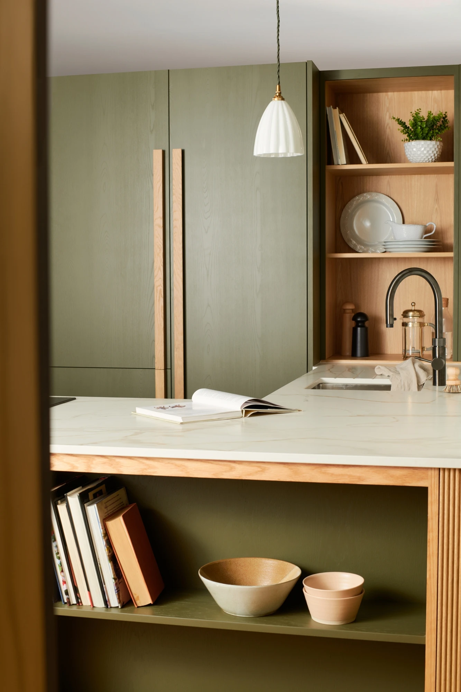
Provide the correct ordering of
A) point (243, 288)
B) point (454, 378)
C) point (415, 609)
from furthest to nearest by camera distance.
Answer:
point (243, 288) → point (454, 378) → point (415, 609)

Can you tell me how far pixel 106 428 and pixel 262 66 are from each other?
2082mm

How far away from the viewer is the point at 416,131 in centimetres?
320

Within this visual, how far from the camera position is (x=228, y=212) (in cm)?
310

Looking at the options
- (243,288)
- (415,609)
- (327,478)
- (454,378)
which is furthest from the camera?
(243,288)

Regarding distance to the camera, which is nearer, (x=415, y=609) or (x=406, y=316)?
(x=415, y=609)

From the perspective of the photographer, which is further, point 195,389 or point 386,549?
point 195,389

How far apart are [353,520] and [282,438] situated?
341mm

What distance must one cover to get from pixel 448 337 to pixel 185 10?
1.85 metres

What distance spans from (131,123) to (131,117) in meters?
0.03

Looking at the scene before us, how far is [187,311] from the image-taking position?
3.17 m

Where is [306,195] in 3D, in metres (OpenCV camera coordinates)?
(0.34, -0.66, 3.00)

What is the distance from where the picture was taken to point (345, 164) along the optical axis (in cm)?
322

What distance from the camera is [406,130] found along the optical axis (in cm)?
325

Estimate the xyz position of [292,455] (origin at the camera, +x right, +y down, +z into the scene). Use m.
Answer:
(0.12, 0.20, 1.27)

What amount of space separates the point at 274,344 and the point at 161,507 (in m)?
1.47

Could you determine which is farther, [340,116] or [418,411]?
[340,116]

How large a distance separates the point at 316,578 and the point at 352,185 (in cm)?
244

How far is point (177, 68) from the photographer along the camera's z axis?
12.0 feet

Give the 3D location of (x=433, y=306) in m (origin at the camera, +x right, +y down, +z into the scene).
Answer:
(1.02, -0.20, 3.41)

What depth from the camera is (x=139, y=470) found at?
137 cm

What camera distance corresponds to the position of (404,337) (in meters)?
3.17

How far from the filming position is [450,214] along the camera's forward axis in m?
3.42
